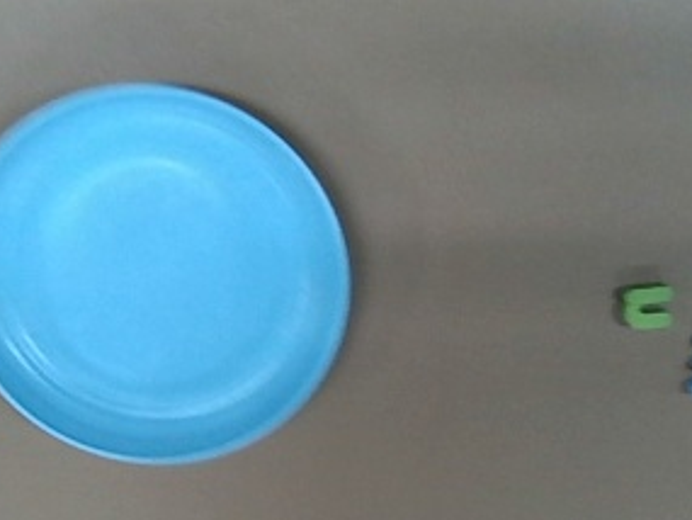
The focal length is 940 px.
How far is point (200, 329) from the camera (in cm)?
50.5
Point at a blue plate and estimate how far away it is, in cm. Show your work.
Location: (151, 253)
Edge pixels: (149, 86), (149, 460)
Size in pixels = 460 - 86 = 374 px
Real size ~ 19.9 cm
Depth = focal length * real size / size in pixels = 940 * 19.9 / 374 = 50.0 cm
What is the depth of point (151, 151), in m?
0.472
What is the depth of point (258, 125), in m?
0.445
